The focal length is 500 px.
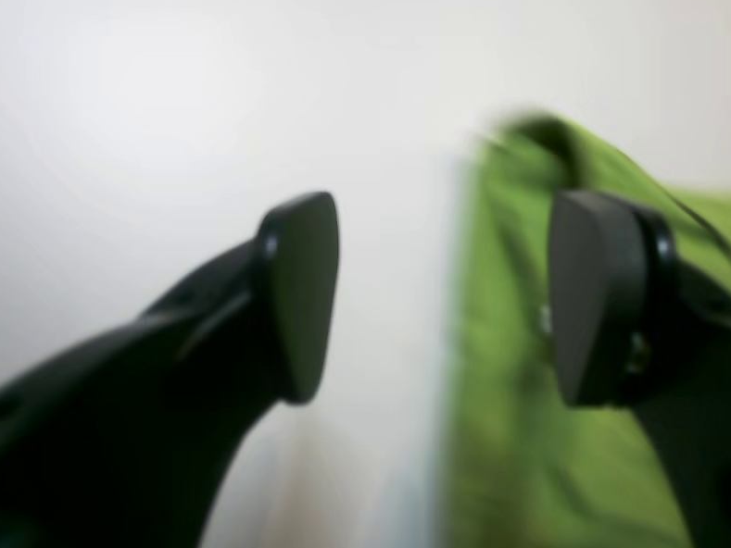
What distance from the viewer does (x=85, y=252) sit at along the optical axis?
0.589 ft

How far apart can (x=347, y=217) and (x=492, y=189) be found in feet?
0.23

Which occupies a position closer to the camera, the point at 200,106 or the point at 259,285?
the point at 259,285

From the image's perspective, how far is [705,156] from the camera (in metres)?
0.28

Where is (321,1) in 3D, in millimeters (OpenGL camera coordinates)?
(-18, 117, -218)

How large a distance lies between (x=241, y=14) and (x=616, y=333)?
196 mm

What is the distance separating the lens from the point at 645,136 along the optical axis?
26.1cm

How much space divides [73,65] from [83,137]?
0.03 meters

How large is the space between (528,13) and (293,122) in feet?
0.47

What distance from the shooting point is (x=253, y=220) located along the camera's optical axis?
195 mm

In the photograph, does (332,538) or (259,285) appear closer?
(259,285)

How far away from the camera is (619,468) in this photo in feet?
0.71

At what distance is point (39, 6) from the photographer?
7.44 inches

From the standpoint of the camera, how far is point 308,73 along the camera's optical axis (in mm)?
211

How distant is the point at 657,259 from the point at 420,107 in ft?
0.56

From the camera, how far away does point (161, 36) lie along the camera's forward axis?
0.20 m

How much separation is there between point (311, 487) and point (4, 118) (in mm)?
158

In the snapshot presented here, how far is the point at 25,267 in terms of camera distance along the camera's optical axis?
175mm

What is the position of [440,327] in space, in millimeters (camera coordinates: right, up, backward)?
(32, -22, -208)

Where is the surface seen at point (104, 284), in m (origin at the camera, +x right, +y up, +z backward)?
(-0.083, -0.003, -0.179)

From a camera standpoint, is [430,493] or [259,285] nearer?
[259,285]
